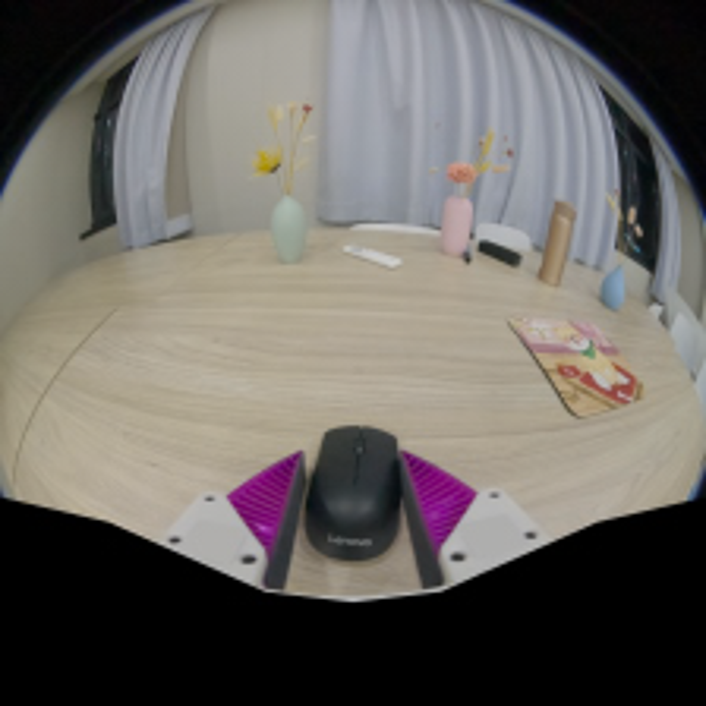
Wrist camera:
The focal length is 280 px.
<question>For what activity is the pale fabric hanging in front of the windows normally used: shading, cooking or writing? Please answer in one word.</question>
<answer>Shading</answer>
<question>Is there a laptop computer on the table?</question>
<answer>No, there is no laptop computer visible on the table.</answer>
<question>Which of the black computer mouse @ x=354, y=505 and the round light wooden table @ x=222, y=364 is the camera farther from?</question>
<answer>The round light wooden table.</answer>
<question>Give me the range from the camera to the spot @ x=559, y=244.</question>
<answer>46.7cm.</answer>
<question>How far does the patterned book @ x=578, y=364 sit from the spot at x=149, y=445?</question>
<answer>52.7cm.</answer>
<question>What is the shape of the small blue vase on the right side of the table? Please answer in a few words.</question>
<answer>Teardrop-shaped, with a narrow neck</answer>
